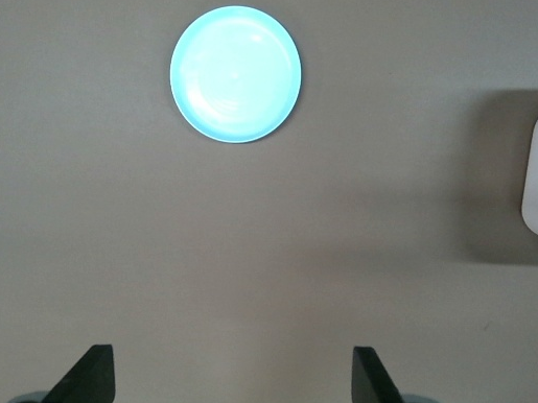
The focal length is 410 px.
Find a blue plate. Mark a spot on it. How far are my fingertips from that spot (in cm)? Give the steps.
Where the fingertips would meet: pixel (232, 369), depth ≈ 16.4 cm
Blue plate: pixel (235, 73), depth ≈ 57.8 cm
Ahead = object depth - fingertip depth = 57.8 - 16.4 = 41.4 cm
Right of the fingertips ≈ -2.2 cm
Down from the fingertips ≈ -26.7 cm
Total distance = sqrt(ahead^2 + right^2 + down^2) = sqrt(41.4^2 + (-2.2)^2 + (-26.7)^2) = 49.3 cm
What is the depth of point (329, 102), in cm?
58.5
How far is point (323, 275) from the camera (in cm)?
63.5
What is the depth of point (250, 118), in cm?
58.9
